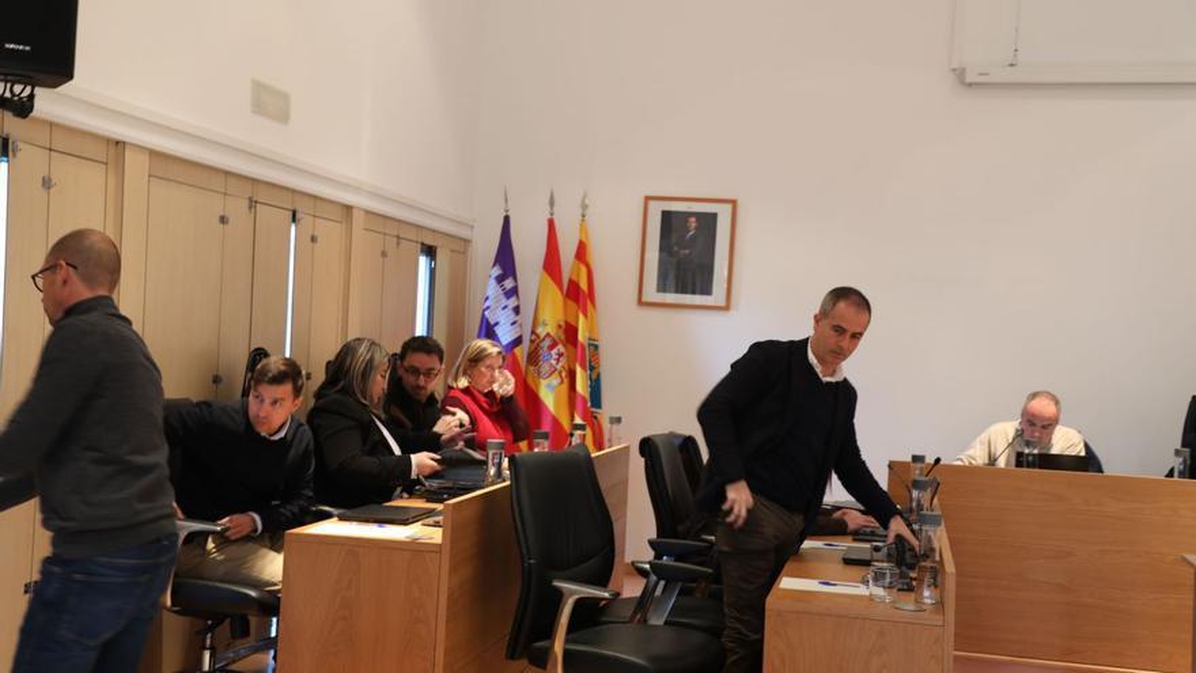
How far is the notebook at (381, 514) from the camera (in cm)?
402.7
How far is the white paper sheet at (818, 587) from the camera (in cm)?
342.8
